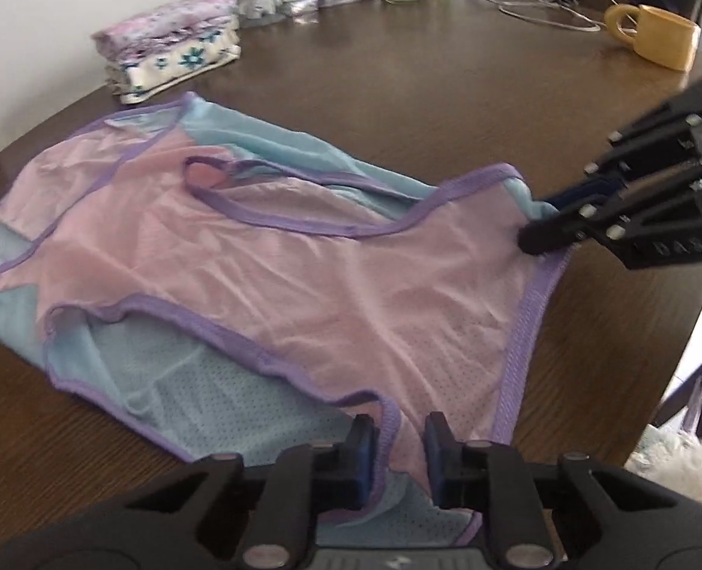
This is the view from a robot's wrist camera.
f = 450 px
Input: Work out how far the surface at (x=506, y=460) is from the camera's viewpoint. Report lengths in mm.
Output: 89
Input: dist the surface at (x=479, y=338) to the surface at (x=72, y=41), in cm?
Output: 74.3
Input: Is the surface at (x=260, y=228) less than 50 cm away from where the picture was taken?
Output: yes
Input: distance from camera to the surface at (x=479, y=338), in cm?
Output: 19.3
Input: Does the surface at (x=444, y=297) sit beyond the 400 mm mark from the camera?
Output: no
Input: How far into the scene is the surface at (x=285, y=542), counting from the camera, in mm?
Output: 62
